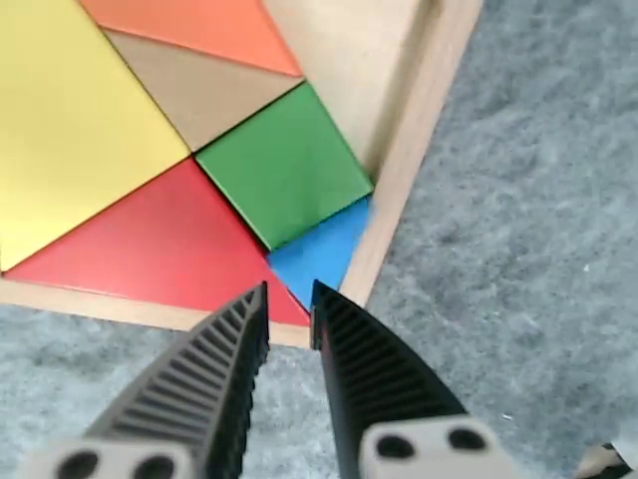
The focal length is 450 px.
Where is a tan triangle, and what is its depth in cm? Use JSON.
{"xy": [199, 95], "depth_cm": 11.6}
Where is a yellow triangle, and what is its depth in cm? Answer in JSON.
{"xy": [71, 130], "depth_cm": 11.8}
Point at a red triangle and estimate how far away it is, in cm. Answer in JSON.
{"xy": [150, 249], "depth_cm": 13.6}
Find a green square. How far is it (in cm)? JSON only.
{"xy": [283, 165], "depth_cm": 12.5}
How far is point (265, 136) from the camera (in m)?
0.121
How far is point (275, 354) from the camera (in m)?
0.173
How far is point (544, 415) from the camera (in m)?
0.201
